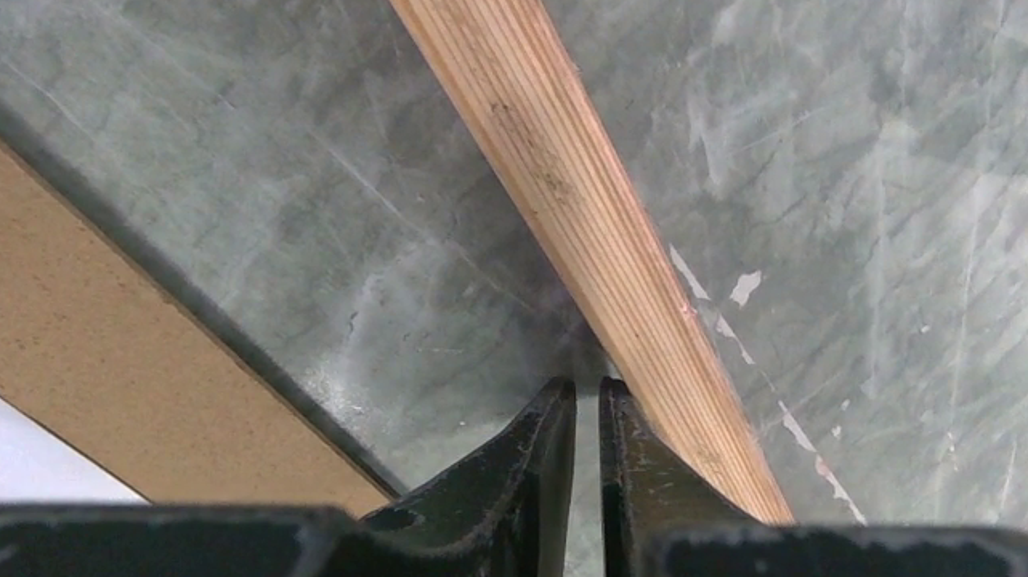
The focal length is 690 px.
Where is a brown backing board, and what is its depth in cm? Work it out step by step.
Location: (63, 330)
Opposite edges: (41, 424), (162, 292)
Span in pixels = sqrt((162 - 41)^2 + (424 - 292)^2) = 179 px
Actual span: about 3.0 cm
Distance = focal length * actual span / span in pixels = 690 * 3.0 / 179 = 11.6 cm
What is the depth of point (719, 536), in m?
0.03
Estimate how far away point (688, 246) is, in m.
0.15
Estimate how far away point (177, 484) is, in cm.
12.6
